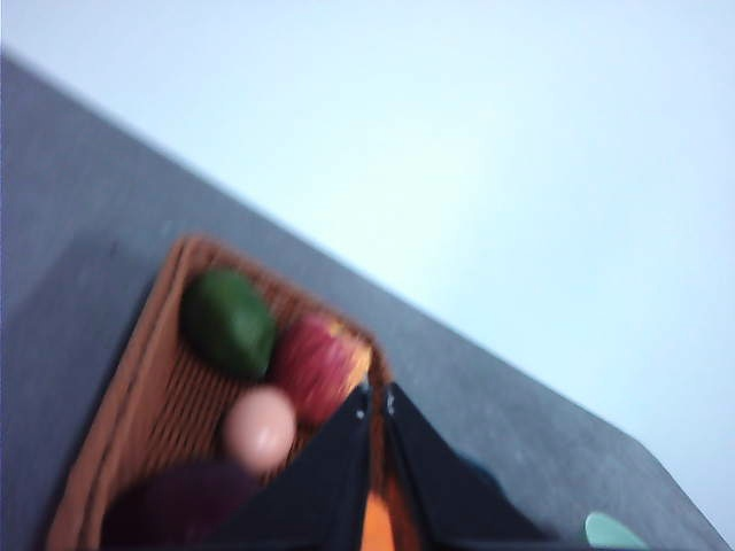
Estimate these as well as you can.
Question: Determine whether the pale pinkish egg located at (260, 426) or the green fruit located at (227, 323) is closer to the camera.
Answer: the pale pinkish egg

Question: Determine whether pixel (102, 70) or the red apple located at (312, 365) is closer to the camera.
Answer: the red apple located at (312, 365)

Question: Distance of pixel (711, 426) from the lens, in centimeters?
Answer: 113.3 centimeters

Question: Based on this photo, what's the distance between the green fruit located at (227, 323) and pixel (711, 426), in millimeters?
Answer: 1164 millimeters

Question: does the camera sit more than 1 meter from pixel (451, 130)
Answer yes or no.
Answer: no

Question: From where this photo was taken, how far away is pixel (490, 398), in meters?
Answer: 0.737 meters

